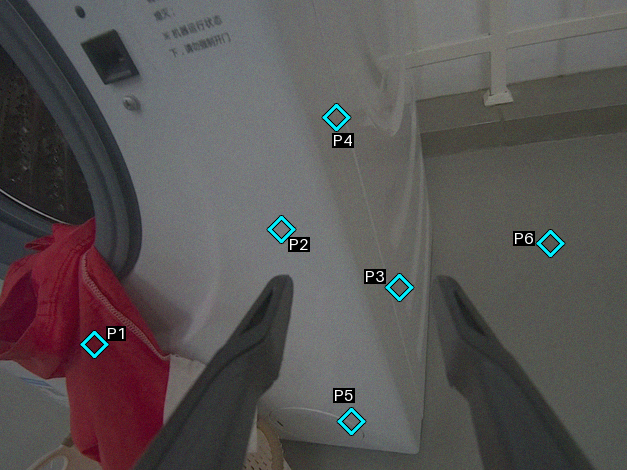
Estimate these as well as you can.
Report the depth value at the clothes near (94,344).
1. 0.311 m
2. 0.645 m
1
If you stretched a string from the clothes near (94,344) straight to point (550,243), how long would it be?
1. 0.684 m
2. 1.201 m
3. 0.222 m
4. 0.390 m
1
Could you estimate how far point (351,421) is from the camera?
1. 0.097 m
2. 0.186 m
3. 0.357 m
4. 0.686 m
3
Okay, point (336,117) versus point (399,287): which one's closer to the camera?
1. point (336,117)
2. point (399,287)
1
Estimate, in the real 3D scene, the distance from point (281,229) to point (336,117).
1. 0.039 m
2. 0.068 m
2
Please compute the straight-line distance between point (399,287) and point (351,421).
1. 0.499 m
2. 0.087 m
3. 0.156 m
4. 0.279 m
3
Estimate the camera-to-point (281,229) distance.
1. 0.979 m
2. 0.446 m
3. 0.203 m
3
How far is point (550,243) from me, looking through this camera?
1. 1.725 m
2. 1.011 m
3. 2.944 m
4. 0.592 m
4
